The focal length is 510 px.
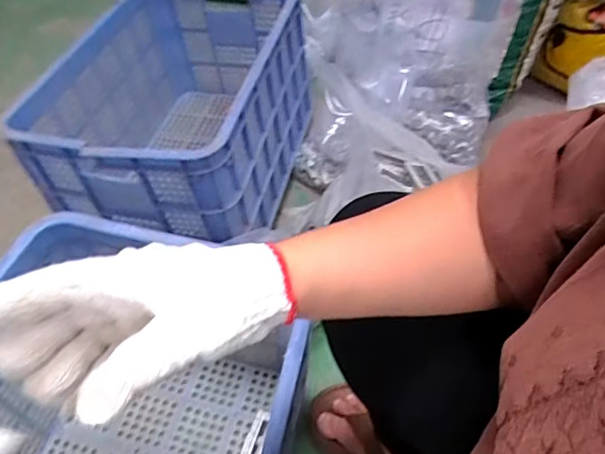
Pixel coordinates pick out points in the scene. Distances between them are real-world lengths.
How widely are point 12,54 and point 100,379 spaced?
1302 millimetres

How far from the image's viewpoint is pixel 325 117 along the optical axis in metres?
0.992

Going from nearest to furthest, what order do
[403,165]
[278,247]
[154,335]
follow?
[154,335] → [278,247] → [403,165]

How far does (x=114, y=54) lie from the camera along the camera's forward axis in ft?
3.004

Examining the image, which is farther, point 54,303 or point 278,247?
point 278,247

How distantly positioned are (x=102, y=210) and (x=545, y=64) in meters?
1.067

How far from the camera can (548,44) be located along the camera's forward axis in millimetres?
1197

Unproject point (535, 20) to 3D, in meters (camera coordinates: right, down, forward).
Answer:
(0.529, -0.470, 1.124)

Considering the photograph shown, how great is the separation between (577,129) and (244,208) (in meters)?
0.540

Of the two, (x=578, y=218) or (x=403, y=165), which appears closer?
(x=578, y=218)

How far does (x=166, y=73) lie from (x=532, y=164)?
0.908 meters

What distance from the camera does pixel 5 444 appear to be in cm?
22.0

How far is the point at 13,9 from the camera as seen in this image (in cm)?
131.7

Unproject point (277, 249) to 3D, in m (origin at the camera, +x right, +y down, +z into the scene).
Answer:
(-0.015, 0.013, 0.307)

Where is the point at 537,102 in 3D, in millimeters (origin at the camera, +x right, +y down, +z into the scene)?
(596, -314, 1257)

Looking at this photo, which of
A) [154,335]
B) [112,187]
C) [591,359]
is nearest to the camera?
[591,359]

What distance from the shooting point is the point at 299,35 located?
979 mm

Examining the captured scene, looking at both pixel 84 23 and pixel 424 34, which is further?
pixel 84 23

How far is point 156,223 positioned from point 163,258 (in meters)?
0.518

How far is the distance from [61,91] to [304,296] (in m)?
0.685

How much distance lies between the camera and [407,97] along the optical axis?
1.008 meters

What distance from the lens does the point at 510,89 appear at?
1211mm

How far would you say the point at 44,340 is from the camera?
0.288m
